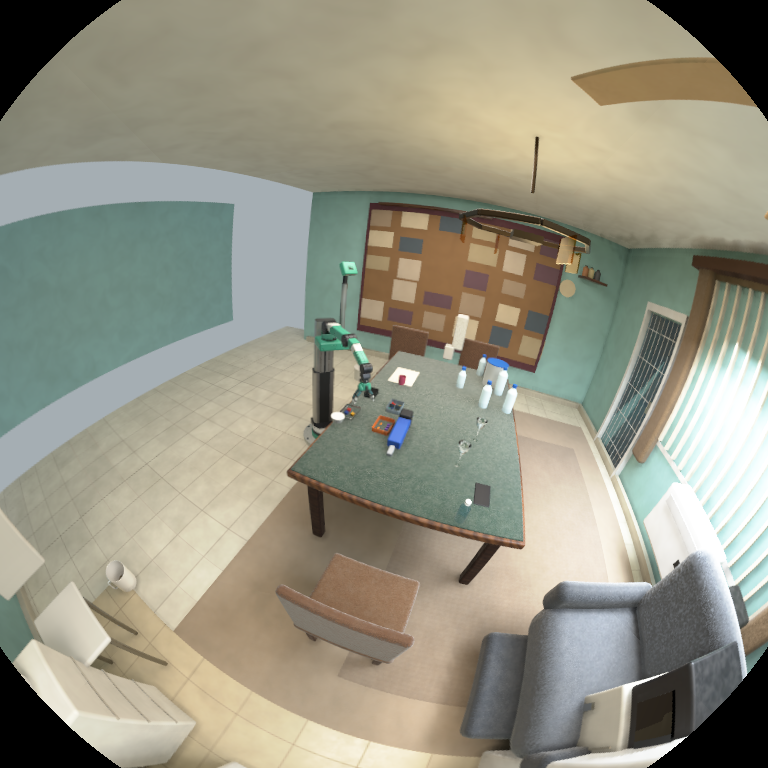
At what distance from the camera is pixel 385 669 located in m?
1.02

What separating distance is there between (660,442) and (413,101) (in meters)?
3.71

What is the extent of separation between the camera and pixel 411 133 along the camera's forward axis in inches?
62.04

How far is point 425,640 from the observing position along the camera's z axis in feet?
3.95

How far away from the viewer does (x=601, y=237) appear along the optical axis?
9.981ft

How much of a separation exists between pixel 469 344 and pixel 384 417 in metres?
1.96

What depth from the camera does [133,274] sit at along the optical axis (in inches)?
133.98

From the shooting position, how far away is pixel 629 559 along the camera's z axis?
1.56 metres

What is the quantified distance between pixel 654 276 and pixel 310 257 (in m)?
5.65

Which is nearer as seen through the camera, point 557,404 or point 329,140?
point 329,140

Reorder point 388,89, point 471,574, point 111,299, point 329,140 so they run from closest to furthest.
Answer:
point 388,89 < point 471,574 < point 329,140 < point 111,299

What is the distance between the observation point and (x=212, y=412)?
118.71 inches

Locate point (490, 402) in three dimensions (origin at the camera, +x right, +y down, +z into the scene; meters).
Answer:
(0.990, 0.172, 2.478)

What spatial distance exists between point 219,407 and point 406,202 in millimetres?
4135

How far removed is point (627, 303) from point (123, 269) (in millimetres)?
8391

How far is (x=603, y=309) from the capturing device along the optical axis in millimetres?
3488

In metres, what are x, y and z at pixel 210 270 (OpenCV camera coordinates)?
(-3.975, -2.601, 5.215)

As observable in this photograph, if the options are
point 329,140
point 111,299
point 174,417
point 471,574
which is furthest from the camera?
point 111,299

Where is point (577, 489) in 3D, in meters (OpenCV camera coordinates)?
(2.159, 1.177, 2.459)

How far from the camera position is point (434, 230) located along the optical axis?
12.840 feet

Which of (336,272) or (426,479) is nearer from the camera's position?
(426,479)

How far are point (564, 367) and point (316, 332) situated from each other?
405.4 centimetres

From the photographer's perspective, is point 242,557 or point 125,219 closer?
point 242,557
